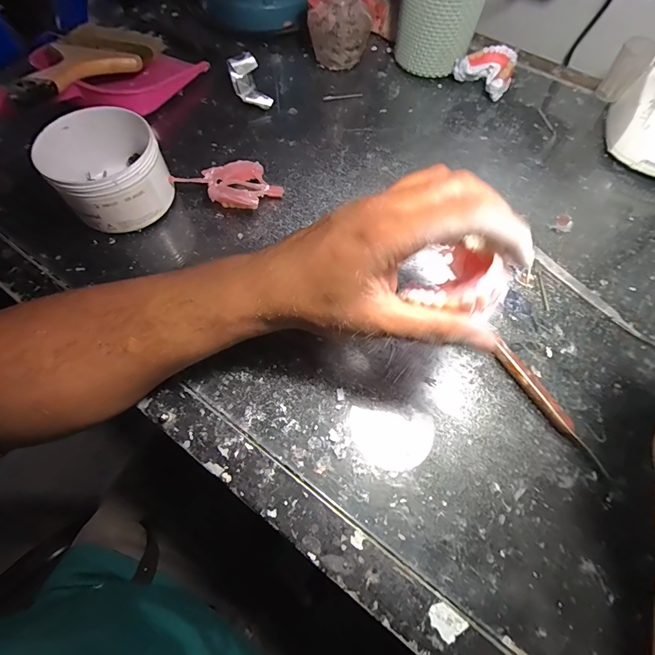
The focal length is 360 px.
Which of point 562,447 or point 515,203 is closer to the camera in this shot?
point 562,447

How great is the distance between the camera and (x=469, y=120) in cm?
41.6

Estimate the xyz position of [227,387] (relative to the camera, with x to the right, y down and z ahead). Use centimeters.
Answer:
(-7.5, 4.5, 27.0)

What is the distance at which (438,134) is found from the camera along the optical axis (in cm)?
40.3

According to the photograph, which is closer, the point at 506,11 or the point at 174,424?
the point at 174,424

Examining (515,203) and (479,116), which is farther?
(479,116)

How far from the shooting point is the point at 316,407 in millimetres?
264

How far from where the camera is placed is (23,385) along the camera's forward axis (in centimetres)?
21.1

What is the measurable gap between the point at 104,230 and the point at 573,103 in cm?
54.1

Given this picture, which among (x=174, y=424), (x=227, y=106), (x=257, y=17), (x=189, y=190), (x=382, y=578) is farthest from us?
(x=257, y=17)

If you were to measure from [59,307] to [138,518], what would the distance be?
12.48 inches

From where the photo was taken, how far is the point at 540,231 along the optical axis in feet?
1.13

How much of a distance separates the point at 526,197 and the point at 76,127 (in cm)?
42.7

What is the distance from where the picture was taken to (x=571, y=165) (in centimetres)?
38.6

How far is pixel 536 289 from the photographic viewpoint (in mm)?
313

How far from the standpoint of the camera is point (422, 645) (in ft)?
0.68

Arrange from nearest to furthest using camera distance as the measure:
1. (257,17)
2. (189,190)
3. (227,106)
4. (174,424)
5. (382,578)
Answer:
(382,578) < (174,424) < (189,190) < (227,106) < (257,17)

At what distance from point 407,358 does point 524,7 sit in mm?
522

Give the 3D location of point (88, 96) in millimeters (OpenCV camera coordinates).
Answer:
(-253, -245, 382)

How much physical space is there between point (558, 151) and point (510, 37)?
0.770ft

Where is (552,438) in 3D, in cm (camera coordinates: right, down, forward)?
(16.3, 8.0, 26.0)

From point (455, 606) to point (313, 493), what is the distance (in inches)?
4.18

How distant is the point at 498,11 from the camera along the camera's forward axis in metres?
0.48
